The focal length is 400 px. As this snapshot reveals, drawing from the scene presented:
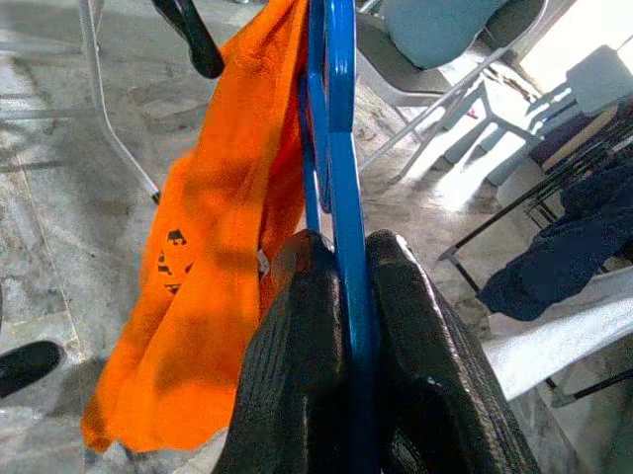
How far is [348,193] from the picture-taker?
0.261 feet

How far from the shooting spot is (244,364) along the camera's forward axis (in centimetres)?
6.3

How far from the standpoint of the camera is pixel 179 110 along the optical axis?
1.13 m

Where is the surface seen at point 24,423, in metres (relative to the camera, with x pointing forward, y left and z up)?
(0.636, 0.470, -0.302)

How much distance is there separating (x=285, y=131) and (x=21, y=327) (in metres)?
0.79

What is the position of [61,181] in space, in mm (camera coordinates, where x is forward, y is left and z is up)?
(876, 567, 117)

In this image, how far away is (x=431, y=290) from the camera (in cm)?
6.7

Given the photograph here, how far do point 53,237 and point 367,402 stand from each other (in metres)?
0.92

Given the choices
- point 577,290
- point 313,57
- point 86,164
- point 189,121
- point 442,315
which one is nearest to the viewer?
point 442,315

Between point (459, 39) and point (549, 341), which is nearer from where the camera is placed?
point (549, 341)

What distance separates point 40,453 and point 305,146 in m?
0.75

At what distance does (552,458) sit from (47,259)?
1.28 metres

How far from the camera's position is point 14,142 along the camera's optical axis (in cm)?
87.4

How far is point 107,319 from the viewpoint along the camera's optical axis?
30.28 inches

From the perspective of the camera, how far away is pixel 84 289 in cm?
78.0

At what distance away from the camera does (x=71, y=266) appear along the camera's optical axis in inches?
31.25

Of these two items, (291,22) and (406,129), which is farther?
(406,129)

